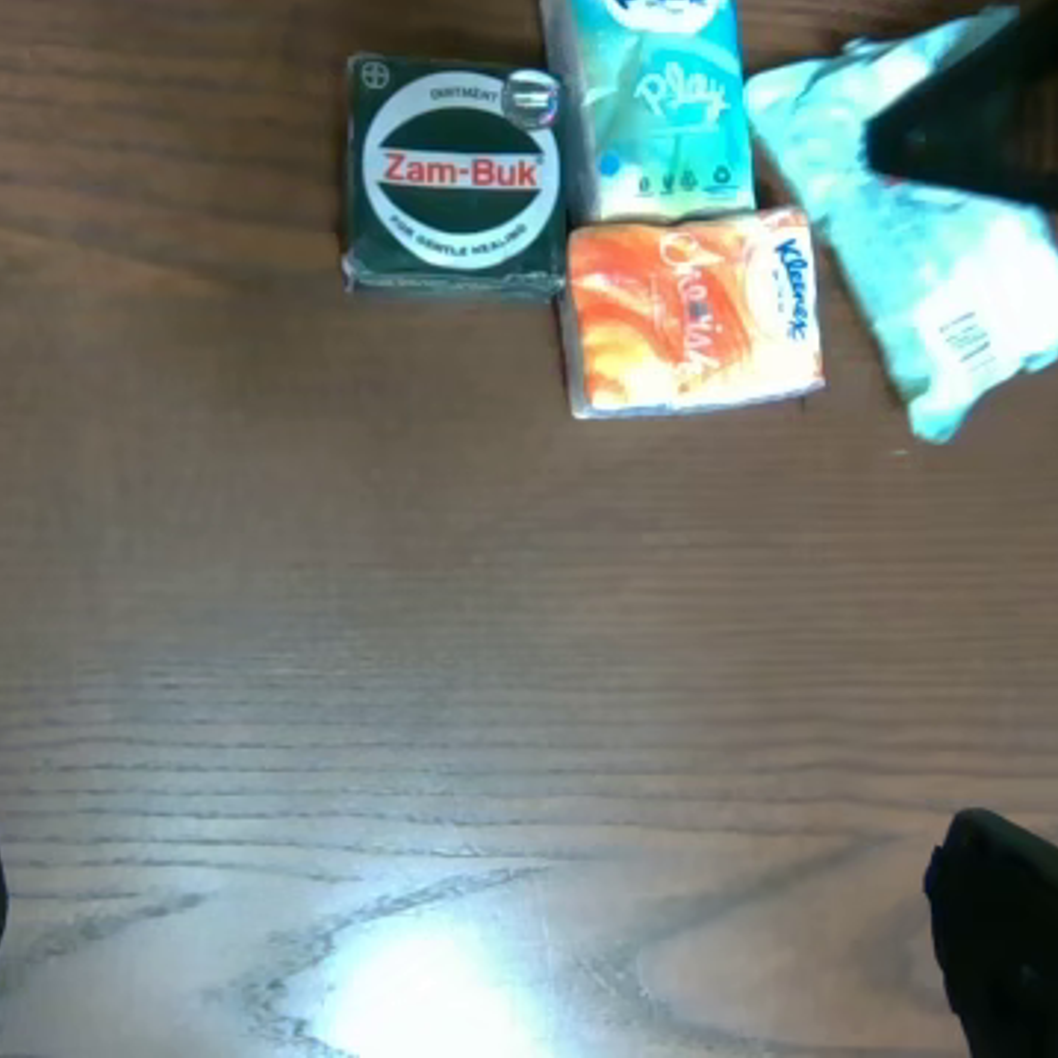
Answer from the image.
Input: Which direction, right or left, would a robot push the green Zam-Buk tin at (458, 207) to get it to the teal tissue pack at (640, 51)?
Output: right
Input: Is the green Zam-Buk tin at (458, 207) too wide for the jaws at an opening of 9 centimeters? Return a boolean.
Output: false
